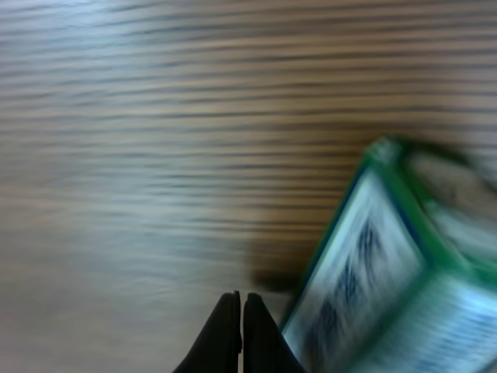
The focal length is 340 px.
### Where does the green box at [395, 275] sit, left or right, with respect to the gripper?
Right.

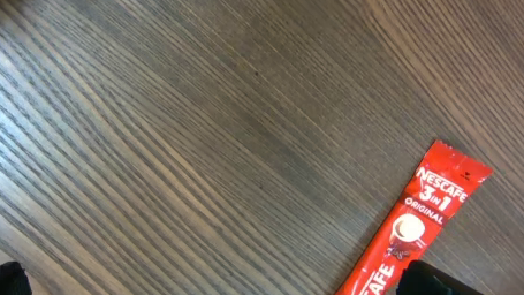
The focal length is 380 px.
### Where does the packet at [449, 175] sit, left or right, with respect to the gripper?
Right.

